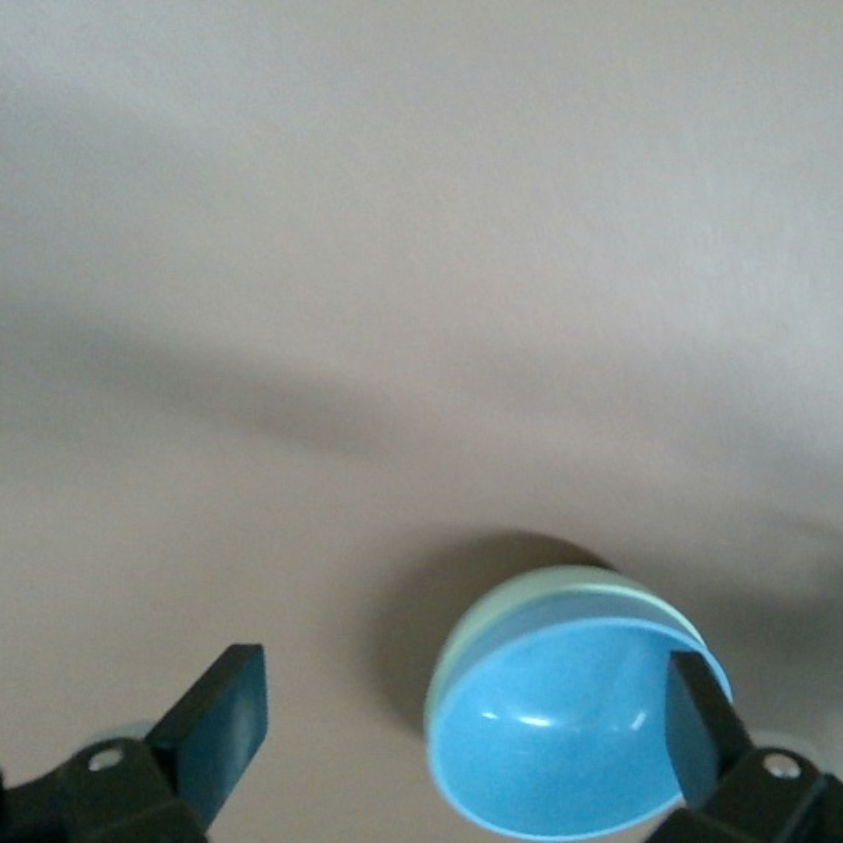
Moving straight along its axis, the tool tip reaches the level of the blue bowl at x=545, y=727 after 174mm.
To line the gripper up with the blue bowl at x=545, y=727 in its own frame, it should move 28mm to the right and 106mm down.
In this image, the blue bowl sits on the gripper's right.
